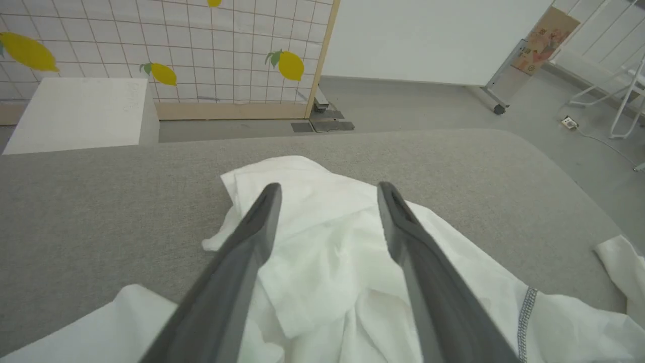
Q1. Is pixel column 505, row 265 or pixel column 310, row 89 the nearer one?
A1. Pixel column 505, row 265.

Q2. Please determine whether pixel column 231, row 57 is closer to the camera than pixel column 386, row 189. Yes or no?
A2. No.

Q3. Seen from the camera, which is farther off, pixel column 349, row 84 or pixel column 264, row 332?
A3. Pixel column 349, row 84.

Q4. Please report the distance between the lens and pixel column 119, row 219. Roughly is fine.
A4. 7 inches.

Q5. What's the as-the-crow-flies distance from pixel column 231, row 57 to pixel column 349, row 84? Roughly is fine.
A5. 26 inches.

